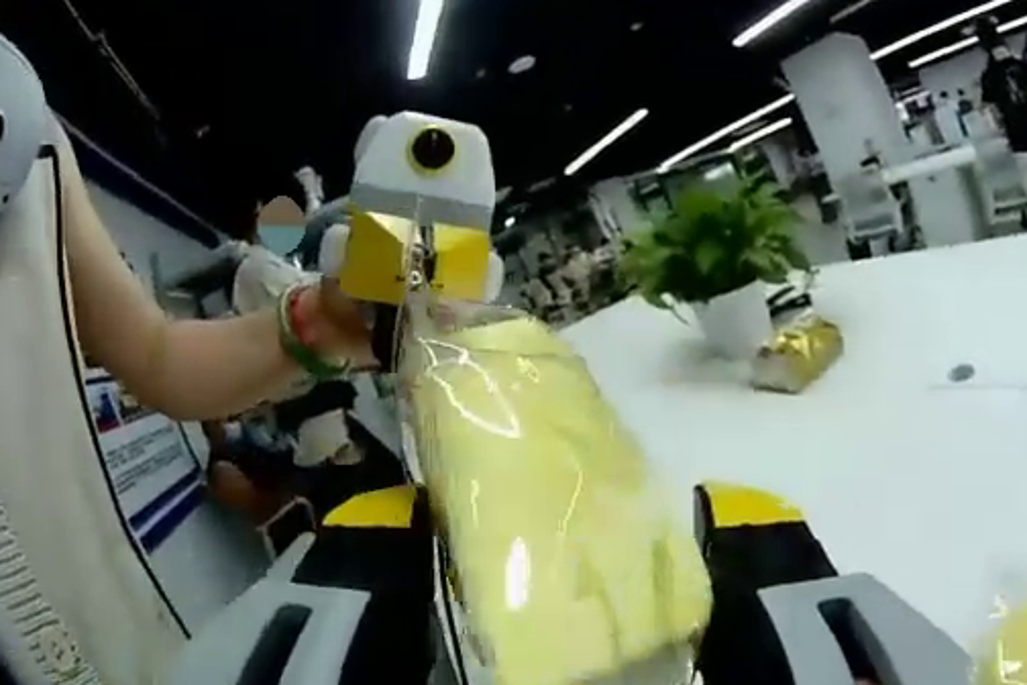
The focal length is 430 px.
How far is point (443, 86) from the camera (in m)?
3.327
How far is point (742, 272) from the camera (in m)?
0.696
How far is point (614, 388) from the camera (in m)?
0.907
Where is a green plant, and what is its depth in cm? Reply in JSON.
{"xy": [726, 241], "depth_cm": 69.1}
